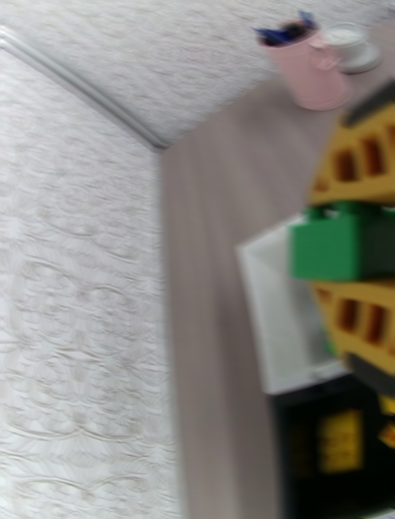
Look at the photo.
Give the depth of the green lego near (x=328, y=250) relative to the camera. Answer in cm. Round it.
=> approximately 7 cm
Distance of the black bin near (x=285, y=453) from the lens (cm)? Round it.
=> approximately 12 cm
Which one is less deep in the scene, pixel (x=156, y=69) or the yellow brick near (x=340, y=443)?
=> the yellow brick near (x=340, y=443)
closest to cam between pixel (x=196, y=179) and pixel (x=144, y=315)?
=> pixel (x=144, y=315)
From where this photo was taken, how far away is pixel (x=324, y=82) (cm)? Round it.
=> approximately 26 cm
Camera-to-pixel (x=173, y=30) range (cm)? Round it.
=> approximately 39 cm
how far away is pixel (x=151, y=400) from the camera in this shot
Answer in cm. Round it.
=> approximately 30 cm
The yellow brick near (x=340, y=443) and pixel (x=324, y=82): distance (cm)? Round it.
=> approximately 39 cm
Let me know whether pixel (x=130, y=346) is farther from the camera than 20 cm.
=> yes
